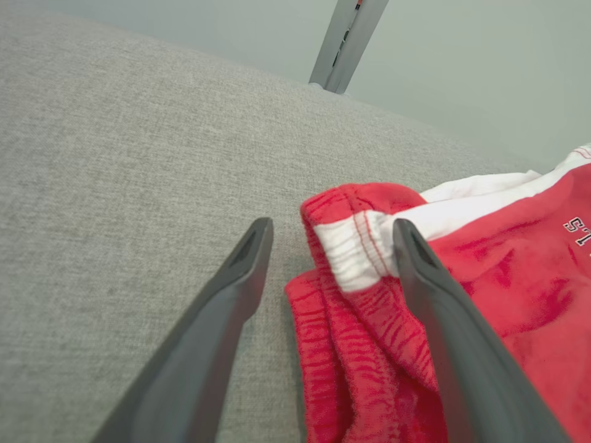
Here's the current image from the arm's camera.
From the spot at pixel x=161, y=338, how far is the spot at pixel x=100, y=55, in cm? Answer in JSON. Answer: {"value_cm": 18.1}
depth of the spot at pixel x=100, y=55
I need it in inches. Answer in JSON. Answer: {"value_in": 7.4}
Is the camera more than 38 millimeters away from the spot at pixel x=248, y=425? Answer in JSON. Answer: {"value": true}
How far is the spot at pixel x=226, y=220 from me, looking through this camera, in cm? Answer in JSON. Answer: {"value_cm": 13.5}
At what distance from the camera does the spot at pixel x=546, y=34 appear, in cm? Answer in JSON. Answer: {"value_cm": 48.8}
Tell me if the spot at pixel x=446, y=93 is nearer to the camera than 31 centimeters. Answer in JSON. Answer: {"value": false}
